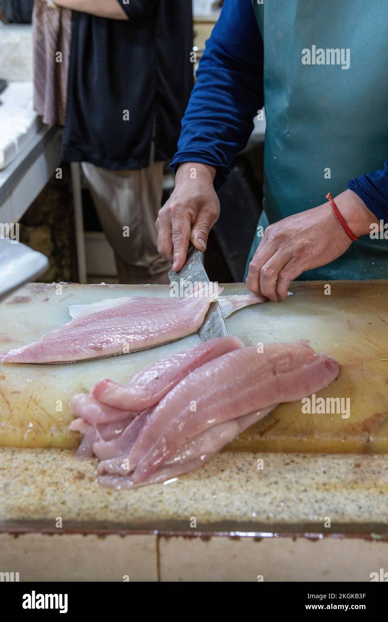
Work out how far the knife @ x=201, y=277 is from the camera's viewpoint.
Maybe 1.349 metres.

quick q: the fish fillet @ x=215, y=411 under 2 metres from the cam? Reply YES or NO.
YES

